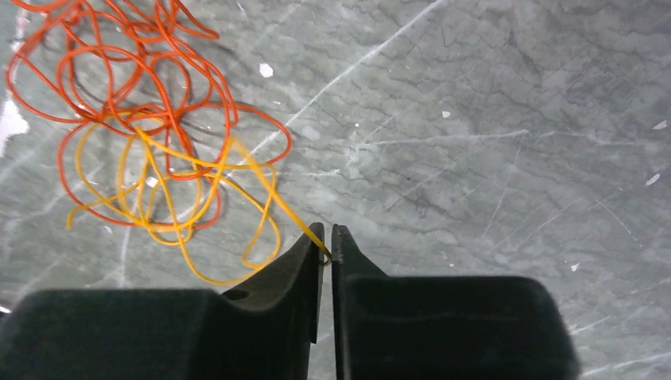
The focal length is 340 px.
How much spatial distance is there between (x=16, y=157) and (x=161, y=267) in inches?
4.04

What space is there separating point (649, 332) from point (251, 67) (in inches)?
12.38

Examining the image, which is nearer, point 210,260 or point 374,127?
point 374,127

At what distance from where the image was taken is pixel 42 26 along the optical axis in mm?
172

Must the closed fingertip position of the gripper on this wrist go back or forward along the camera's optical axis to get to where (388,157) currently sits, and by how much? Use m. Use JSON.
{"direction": "forward", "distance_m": 0.045}

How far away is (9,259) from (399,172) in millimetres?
257

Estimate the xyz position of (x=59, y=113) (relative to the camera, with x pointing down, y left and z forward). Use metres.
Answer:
(-0.041, 0.155, 0.187)

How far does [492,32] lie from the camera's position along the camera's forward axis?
0.17m

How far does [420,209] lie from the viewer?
0.20 metres

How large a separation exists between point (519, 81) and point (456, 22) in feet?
0.15

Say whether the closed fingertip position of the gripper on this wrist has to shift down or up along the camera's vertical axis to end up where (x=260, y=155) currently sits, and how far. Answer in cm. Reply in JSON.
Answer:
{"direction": "up", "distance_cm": 3.7}

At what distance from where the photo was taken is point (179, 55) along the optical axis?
17.4 centimetres

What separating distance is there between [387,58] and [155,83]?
122 mm

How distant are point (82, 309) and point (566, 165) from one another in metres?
0.22

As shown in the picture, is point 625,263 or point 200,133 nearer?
point 200,133

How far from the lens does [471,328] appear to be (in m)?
0.03

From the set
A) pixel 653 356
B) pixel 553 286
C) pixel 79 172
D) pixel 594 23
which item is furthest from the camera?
pixel 653 356

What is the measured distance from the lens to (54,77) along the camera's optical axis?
7.12 inches

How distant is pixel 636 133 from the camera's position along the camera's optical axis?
18.7cm

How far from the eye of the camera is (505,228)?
20.9cm

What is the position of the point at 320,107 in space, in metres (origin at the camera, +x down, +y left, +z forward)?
(-0.044, 0.011, 0.184)

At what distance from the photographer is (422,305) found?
1.26 inches

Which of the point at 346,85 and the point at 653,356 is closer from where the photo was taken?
the point at 346,85

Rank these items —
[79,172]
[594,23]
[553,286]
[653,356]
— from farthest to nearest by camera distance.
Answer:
[653,356] → [553,286] → [79,172] → [594,23]

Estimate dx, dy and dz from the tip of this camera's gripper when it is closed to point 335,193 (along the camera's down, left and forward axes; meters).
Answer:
(-0.016, -0.002, 0.053)

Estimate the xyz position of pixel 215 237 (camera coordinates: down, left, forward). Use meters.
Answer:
(0.030, 0.079, 0.214)

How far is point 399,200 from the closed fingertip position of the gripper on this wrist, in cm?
6.8
